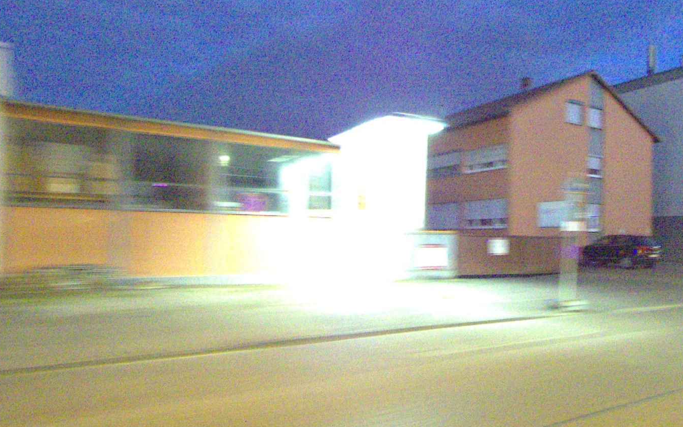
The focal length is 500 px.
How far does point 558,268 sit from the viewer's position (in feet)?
68.6

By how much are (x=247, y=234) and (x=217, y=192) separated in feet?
4.73

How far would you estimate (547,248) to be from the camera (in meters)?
20.7

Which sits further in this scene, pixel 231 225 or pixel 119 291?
pixel 231 225

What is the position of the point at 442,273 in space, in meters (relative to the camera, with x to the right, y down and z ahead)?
(3.73, 2.14, 18.05)

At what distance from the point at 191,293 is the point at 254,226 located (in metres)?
3.02

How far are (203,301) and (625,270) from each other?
62.8ft

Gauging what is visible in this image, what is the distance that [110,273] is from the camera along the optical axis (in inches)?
517

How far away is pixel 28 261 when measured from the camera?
41.0ft

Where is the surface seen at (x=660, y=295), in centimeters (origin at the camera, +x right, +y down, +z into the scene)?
(947, 232, 1408)

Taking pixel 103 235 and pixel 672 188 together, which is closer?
pixel 103 235

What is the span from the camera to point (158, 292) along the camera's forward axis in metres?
13.0

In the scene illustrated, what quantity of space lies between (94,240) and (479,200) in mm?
20239

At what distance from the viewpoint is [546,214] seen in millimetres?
23308

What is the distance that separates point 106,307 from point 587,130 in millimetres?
26791

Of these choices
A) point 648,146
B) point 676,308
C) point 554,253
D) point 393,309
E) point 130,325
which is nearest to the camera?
point 130,325

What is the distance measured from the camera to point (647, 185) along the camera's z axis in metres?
30.8

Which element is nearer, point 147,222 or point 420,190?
point 420,190

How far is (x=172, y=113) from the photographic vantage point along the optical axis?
13822 millimetres

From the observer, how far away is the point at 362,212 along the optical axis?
1475 cm

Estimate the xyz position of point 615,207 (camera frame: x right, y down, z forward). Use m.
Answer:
(16.69, -0.37, 29.22)

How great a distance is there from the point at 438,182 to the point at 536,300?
18986 mm

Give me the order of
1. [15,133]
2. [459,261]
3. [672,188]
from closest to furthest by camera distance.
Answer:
[15,133], [459,261], [672,188]
